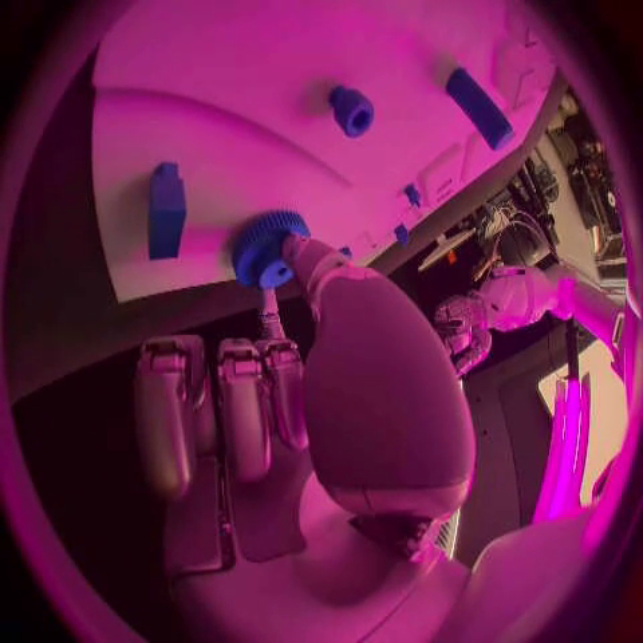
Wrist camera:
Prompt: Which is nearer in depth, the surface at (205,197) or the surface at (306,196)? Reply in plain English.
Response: Of the surface at (306,196) and the surface at (205,197), the one nearer the lens is the surface at (205,197).

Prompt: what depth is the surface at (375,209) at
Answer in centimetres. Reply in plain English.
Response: The depth of the surface at (375,209) is 17.3 cm.

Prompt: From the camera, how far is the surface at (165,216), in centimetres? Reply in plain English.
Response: The distance between the lens and the surface at (165,216) is 4.4 cm.

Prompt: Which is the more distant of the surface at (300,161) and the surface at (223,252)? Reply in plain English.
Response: Between the surface at (223,252) and the surface at (300,161), the one that lies farther from the camera is the surface at (223,252).

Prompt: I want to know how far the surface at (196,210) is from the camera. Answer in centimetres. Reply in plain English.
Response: The surface at (196,210) has a depth from the camera of 7.5 cm.

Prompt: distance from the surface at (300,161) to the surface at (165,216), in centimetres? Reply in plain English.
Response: As the crow flies, the surface at (300,161) to the surface at (165,216) is 7.2 cm.

